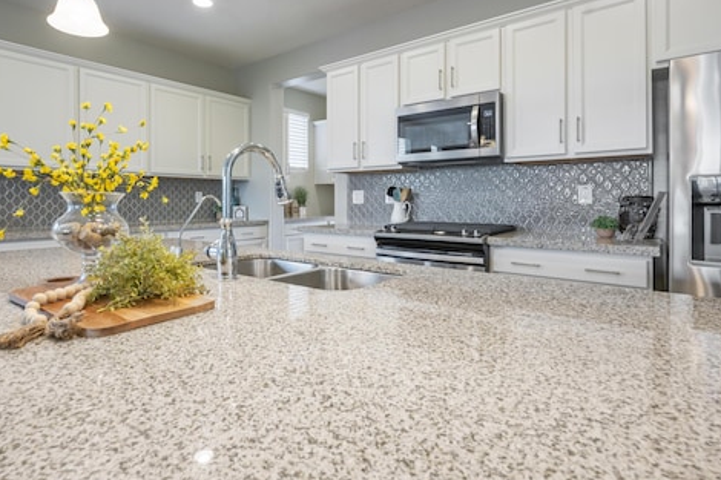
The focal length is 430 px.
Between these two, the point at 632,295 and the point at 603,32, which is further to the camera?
the point at 603,32

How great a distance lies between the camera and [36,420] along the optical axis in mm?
490

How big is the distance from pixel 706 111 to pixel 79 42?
174 inches

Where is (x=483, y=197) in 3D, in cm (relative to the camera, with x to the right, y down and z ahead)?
(92, -34, 333)

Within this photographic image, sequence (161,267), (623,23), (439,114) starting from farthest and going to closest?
1. (439,114)
2. (623,23)
3. (161,267)

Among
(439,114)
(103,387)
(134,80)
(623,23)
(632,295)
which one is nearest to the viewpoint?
(103,387)

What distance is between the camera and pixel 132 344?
754mm

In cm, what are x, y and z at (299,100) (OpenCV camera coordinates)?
(-85, -195, 579)

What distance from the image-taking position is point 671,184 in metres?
2.17

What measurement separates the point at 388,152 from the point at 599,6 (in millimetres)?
1602

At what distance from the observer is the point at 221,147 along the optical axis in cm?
445

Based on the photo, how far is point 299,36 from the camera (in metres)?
3.96

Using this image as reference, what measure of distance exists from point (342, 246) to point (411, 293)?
2326 millimetres

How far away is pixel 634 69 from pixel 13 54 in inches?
160

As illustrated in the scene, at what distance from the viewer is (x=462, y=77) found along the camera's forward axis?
301cm

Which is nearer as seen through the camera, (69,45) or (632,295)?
(632,295)

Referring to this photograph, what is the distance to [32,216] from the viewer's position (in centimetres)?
338

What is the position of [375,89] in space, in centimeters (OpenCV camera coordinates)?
(11, -123, 344)

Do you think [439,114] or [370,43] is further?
[370,43]

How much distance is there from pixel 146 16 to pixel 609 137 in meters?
3.59

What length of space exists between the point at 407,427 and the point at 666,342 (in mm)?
558

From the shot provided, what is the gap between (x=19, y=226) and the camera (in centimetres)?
330

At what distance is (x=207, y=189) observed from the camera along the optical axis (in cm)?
471
